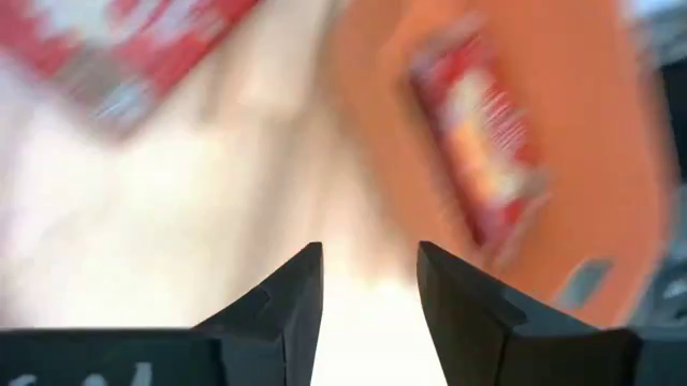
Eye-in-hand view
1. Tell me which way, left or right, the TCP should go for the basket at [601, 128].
Right
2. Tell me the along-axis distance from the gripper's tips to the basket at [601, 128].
18.4 centimetres
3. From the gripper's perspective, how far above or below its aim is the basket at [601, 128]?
Up: 0.8 centimetres
